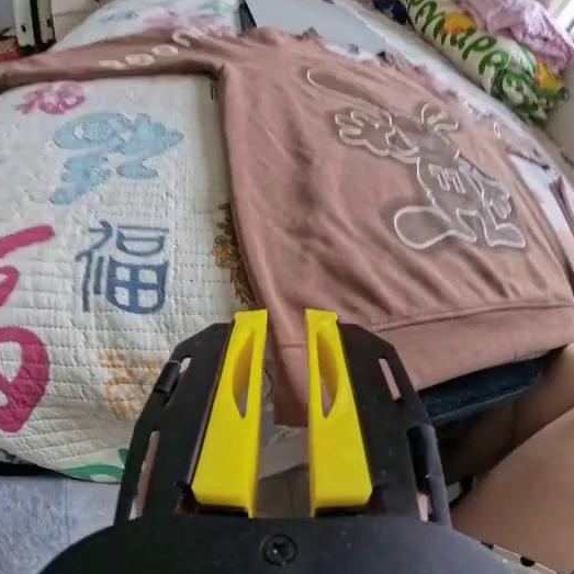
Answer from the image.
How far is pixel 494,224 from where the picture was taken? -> It's 17.3 in away.
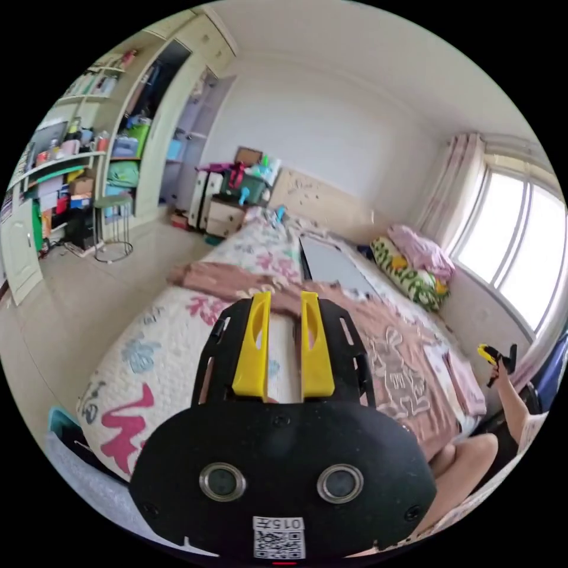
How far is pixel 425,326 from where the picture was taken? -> It's 38.2 in away.
